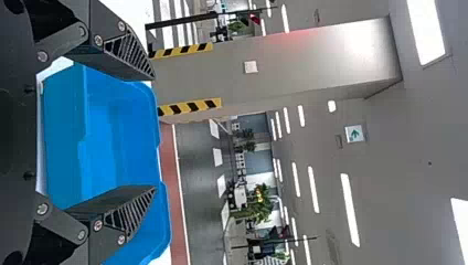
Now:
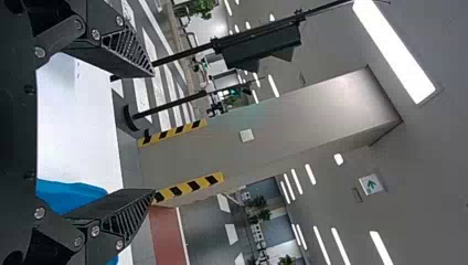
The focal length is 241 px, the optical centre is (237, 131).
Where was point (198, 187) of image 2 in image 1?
[196, 108]
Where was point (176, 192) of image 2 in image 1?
[175, 110]
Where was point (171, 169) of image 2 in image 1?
[173, 88]
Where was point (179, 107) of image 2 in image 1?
[183, 25]
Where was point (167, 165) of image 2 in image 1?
[169, 83]
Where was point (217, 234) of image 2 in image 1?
[206, 155]
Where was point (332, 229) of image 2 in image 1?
[309, 167]
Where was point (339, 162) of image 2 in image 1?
[331, 109]
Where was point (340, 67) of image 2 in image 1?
[360, 12]
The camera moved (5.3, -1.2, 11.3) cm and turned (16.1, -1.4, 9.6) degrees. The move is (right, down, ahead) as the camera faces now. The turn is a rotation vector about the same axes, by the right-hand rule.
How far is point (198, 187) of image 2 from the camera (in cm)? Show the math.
In image 1: (196, 108)
Lens distortion: small
With the camera's turn undone = (196, 108) rotated by (-16.1, 1.4, -9.6) degrees = (204, 183)
Parallax in x = 204 − 198 = 6 px, too small to triangulate
Depth by eye ≈ 238.8 cm
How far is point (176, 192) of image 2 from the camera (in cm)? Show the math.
In image 1: (175, 110)
Lens distortion: small
With the camera's turn undone = (175, 110) rotated by (-16.1, 1.4, -9.6) degrees = (183, 188)
Parallax in x = 183 − 176 = 7 px, too small to triangulate
Depth by eye ≈ 240.4 cm
